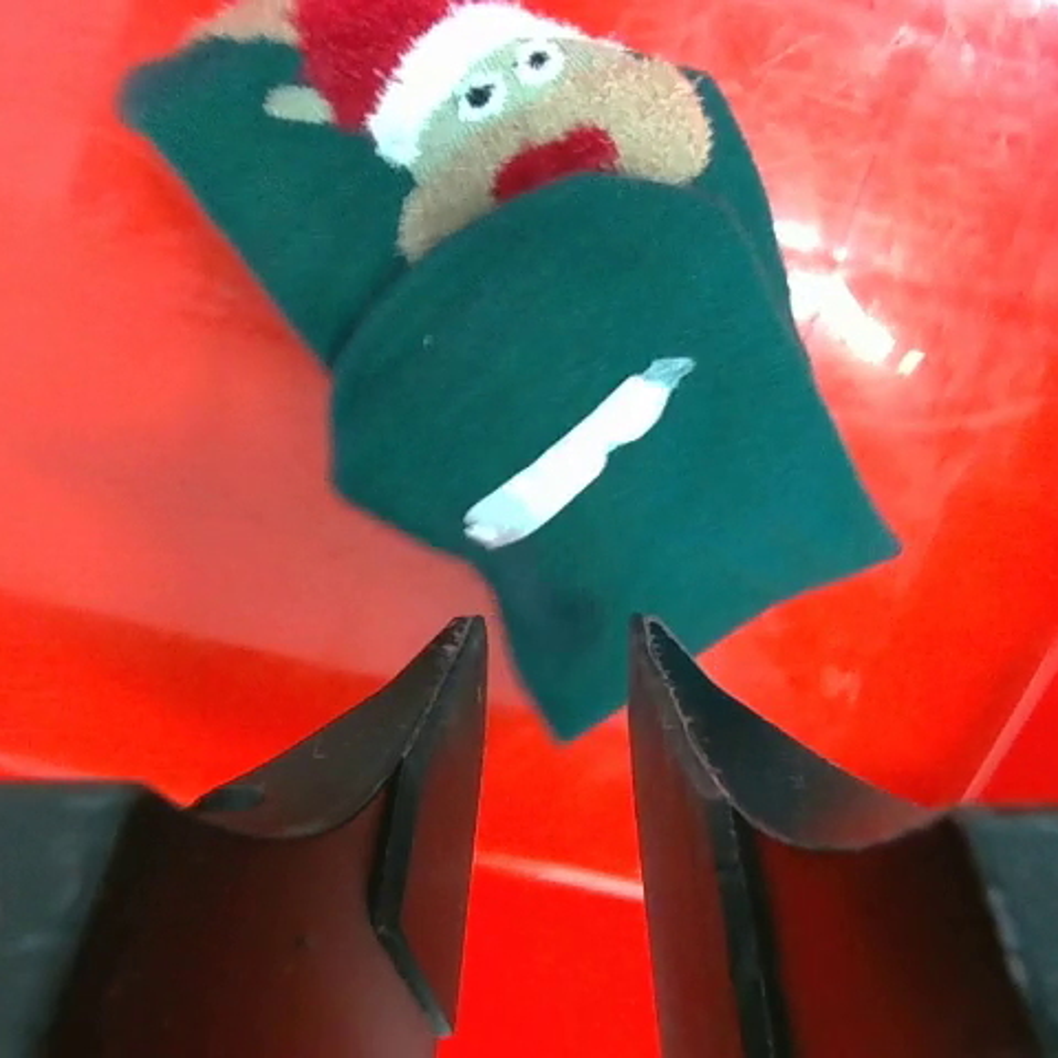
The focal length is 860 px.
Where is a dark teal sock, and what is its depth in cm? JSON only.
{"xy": [682, 497], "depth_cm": 15.6}
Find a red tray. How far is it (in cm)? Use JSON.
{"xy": [98, 444], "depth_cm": 18.0}
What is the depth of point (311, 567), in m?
0.192
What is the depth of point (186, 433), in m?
0.179
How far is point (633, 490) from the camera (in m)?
0.153
